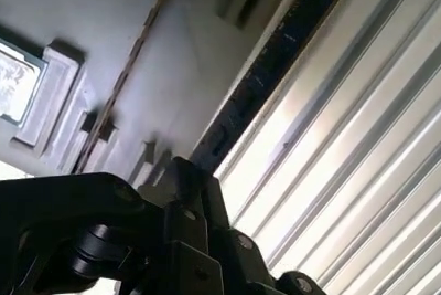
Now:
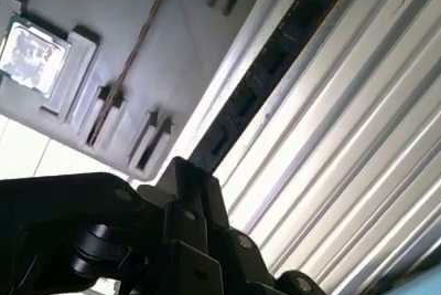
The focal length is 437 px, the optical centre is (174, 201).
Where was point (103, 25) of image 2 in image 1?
[87, 40]
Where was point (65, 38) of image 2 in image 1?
[40, 55]
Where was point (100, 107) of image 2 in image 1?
[85, 138]
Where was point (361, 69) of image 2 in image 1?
[400, 91]
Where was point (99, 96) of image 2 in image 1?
[84, 125]
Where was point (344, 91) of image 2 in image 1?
[379, 117]
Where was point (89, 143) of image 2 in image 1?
hidden
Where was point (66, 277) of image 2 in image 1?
on the gripper
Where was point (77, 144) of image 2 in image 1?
hidden
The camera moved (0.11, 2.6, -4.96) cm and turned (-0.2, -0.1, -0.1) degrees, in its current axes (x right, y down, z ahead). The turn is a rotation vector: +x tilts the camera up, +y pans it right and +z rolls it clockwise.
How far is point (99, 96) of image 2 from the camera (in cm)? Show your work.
In image 1: (84, 125)
Lens distortion: small
With the camera's turn undone = (84, 125) rotated by (0.2, 0.1, 0.1) degrees = (85, 123)
Disparity in y = 123 − 96 = 27 px
Pixels from centre = 123 − 201 = -78 px
Depth = (focal length × move down − pixels from centre × move ahead) / disparity = (437 × 2.6 − (-78) × (-4.96)) / 27 = (1136.2 − 386.88) / 27 = 749.32 / 27 = 27.8 cm
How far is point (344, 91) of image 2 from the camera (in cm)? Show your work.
In image 1: (379, 117)
Lens distortion: small
With the camera's turn undone = (379, 117) rotated by (0.2, 0.1, 0.1) degrees = (380, 116)
Disparity in x = 380 − 344 = 36 px
Pixels from centre = 380 − 174 = 206 px
Depth = (focal length × move right − pixels from centre × move ahead) / disparity = (437 × 0.11 − 206 × (-4.96)) / 36 = (48.07 − (-1021.76)) / 36 = 1069.83 / 36 = 29.7 cm
